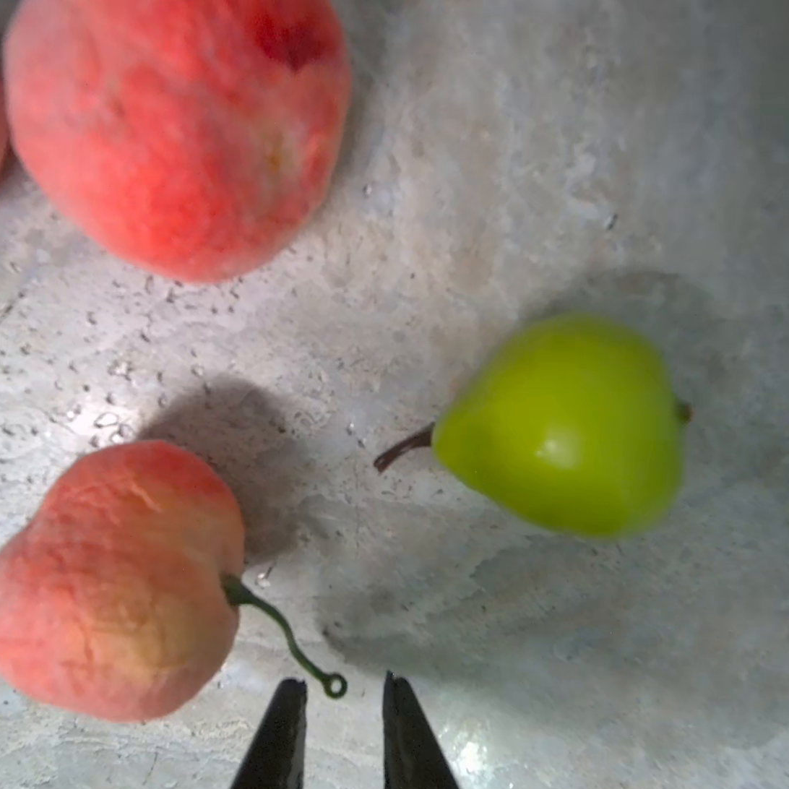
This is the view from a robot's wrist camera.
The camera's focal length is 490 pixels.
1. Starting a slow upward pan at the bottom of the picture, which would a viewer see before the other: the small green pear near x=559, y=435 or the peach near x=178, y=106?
the small green pear
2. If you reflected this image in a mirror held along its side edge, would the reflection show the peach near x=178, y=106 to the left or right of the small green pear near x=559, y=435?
right
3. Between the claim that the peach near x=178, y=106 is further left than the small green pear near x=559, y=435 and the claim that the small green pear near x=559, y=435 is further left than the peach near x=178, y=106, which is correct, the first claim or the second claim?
the first claim
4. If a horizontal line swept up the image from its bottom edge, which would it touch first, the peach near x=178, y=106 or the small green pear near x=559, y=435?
the small green pear
